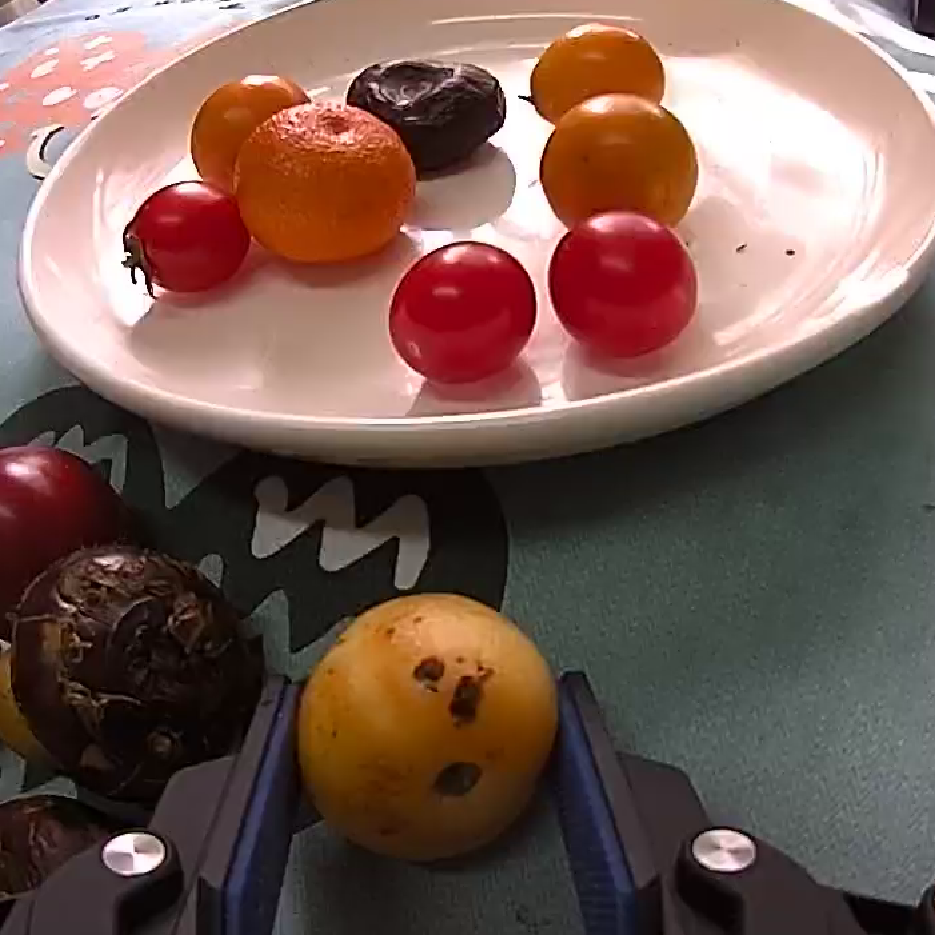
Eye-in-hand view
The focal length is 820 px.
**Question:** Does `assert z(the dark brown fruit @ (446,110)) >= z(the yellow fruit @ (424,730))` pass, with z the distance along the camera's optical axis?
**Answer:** yes

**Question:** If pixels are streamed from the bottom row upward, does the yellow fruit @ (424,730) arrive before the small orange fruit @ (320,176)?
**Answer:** yes

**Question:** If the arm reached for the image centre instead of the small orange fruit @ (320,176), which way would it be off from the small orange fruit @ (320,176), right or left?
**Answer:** right

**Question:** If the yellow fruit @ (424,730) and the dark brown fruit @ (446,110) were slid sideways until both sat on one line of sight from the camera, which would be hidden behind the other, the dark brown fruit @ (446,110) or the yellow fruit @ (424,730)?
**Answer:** the dark brown fruit

